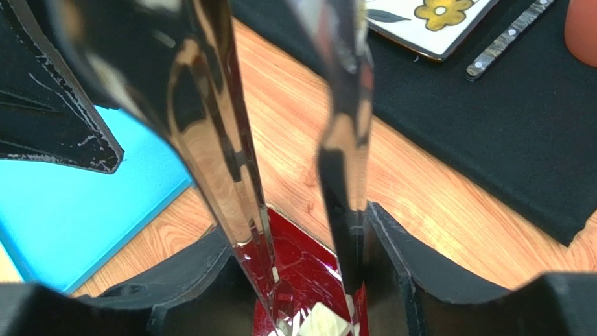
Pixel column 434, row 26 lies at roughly 0.349 m from the camera.
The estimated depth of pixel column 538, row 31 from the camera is 0.343 m.
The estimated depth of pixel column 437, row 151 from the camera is 0.308 m.
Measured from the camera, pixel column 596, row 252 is 0.266 m away.
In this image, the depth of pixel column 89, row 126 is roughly 0.172 m.
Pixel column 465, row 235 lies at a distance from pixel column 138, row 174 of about 0.256 m.
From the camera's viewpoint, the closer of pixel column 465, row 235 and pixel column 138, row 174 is pixel column 465, row 235.
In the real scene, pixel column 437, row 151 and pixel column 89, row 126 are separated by 0.233 m, point to point.
